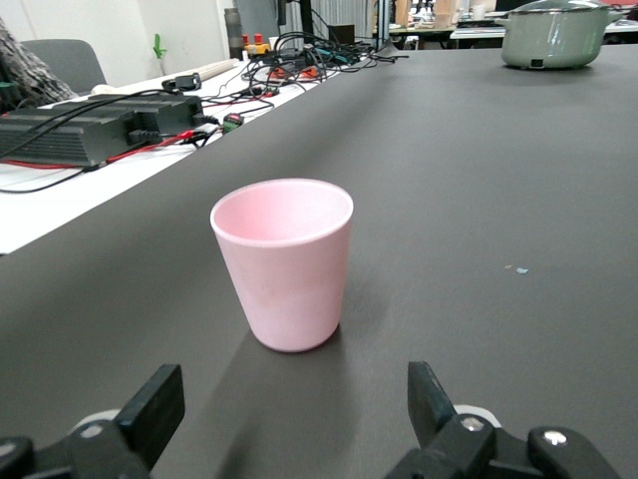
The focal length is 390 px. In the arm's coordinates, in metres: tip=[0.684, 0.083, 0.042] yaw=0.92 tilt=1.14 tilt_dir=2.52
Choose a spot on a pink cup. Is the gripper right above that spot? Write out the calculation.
Pink cup: at (282, 230)
Going straight down, the gripper lands at: (306, 437)
Offset right in the picture ≈ -0.012 m
Offset up in the picture ≈ 0.102 m
Picture right, in the arm's axes = (cos(yaw), sin(yaw)) = (cos(0.92), sin(0.92)) = (0.606, 0.796)
Picture up, in the arm's axes = (-sin(yaw), cos(yaw)) = (-0.796, 0.606)
Move = offset right * picture right + offset up * picture up = -0.012 * (0.606, 0.796) + 0.102 * (-0.796, 0.606) = (-0.088, 0.052) m
New position = tip + move = (0.684, 0.083) + (-0.088, 0.052) = (0.596, 0.135) m
Distance to move = sqrt((-0.088)^2 + 0.052^2) = 0.102 m
Lined up (within 0.02 m)? 0.102 >= 0.02, so no
